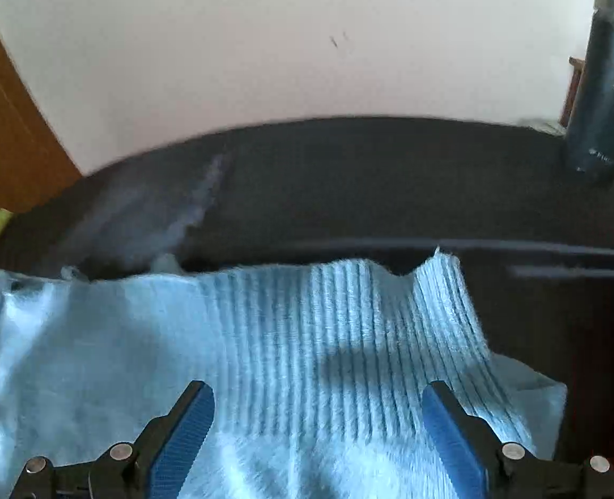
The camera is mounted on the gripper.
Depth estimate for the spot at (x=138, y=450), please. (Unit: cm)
6.4
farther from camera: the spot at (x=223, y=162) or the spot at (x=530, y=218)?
spot at (x=223, y=162)
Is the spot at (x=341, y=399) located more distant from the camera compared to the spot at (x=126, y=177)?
No
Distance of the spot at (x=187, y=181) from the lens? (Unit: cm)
28.8
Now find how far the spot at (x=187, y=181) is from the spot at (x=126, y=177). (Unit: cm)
10.4
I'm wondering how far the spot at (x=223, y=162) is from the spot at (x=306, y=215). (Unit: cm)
11.5
